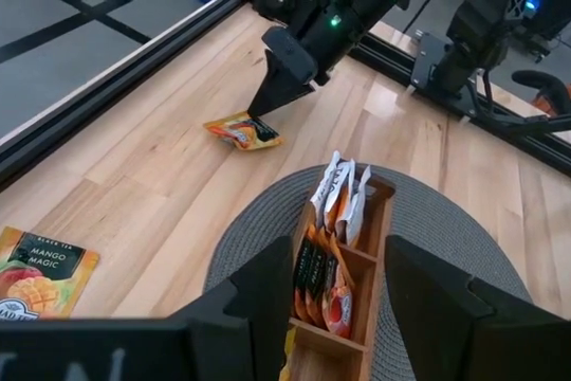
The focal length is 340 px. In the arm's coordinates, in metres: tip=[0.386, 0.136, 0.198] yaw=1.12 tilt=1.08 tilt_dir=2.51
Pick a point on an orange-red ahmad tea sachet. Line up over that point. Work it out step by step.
Orange-red ahmad tea sachet: pixel (37, 269)
Where the gripper would land: below the picture
Error right in the picture ~ -0.160 m
Error up in the picture ~ 0.062 m
Picture right, in the arm's axes = (cos(yaw), sin(yaw)) = (cos(1.12), sin(1.12)) = (0.436, 0.900)
Picture up, in the arm's axes = (-sin(yaw), cos(yaw)) = (-0.900, 0.436)
Move = error right * picture right + error up * picture up = -0.160 * (0.436, 0.900) + 0.062 * (-0.900, 0.436) = (-0.126, -0.117) m
Target = tip + move = (0.386, 0.136) + (-0.126, -0.117) = (0.260, 0.019) m
Length of the move = sqrt((-0.126)**2 + (-0.117)**2) = 0.172 m
Already lined up (within 0.02 m)? 0.172 >= 0.02, so no
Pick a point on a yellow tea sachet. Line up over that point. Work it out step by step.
Yellow tea sachet: pixel (241, 130)
Where the gripper would land: below the picture
Error right in the picture ~ -0.035 m
Error up in the picture ~ 0.245 m
Picture right, in the arm's axes = (cos(yaw), sin(yaw)) = (cos(1.12), sin(1.12)) = (0.436, 0.900)
Picture up, in the arm's axes = (-sin(yaw), cos(yaw)) = (-0.900, 0.436)
Move = error right * picture right + error up * picture up = -0.035 * (0.436, 0.900) + 0.245 * (-0.900, 0.436) = (-0.236, 0.075) m
Target = tip + move = (0.386, 0.136) + (-0.236, 0.075) = (0.150, 0.211) m
Length of the move = sqrt((-0.236)**2 + 0.075**2) = 0.248 m
Already lined up (within 0.02 m)? 0.248 >= 0.02, so no
